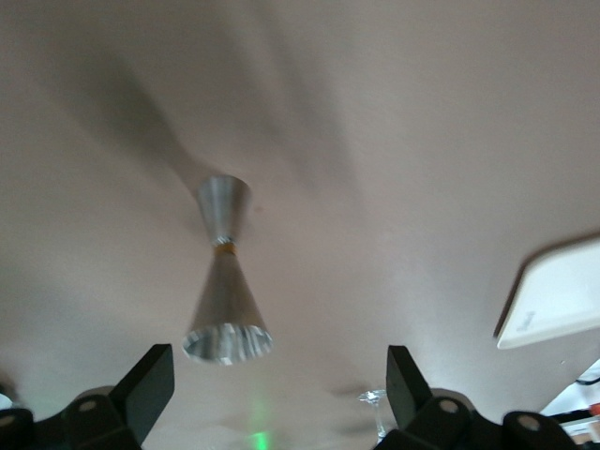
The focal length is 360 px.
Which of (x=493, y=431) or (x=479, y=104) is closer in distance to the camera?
(x=493, y=431)

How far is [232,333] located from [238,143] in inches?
4.60

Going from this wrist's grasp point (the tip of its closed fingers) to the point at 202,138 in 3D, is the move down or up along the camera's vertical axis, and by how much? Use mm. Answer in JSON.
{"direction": "up", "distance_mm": 119}

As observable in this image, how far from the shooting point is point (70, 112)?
7.85 inches

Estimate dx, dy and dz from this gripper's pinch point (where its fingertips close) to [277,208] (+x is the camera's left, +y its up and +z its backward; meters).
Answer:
(0.009, 0.078, -0.122)

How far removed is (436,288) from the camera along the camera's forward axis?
0.434m

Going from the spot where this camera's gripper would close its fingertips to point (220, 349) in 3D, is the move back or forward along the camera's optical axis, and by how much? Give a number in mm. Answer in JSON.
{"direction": "forward", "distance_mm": 36}

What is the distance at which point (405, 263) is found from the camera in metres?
0.380

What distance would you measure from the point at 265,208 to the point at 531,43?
0.201m

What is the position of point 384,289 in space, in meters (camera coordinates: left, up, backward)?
(-0.094, -0.069, -0.416)

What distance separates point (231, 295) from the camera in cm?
19.8

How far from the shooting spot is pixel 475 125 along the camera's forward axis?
0.823 ft

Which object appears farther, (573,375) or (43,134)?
(573,375)

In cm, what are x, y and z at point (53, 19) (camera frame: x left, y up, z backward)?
(11.4, 9.6, -16.5)

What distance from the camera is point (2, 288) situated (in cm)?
30.8

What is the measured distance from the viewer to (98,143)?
218mm

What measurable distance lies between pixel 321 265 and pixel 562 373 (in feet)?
2.981

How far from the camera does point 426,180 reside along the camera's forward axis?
0.940ft

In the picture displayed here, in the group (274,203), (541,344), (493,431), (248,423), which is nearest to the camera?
(493,431)

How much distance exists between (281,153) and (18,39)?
14.6 cm

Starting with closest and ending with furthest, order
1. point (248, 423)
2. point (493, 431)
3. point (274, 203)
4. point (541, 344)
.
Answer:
point (493, 431) → point (274, 203) → point (541, 344) → point (248, 423)

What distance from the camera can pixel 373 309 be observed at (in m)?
0.454

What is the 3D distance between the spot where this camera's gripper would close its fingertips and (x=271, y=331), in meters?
0.300

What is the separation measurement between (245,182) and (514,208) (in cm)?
24.9

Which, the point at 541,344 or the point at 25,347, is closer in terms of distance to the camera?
the point at 25,347

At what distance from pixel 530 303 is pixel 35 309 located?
599mm

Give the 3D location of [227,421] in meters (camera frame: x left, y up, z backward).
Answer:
(0.161, -0.409, -0.768)
